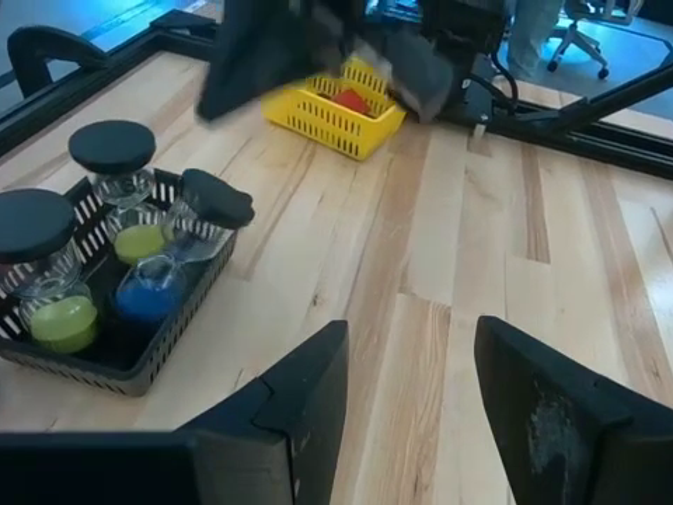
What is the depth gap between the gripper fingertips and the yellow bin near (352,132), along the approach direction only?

36.9 cm

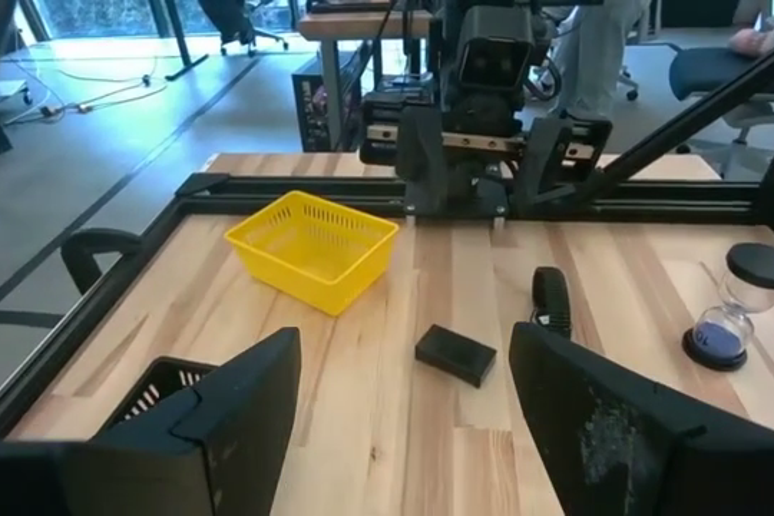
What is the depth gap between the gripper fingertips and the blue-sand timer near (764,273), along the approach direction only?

21.0 cm

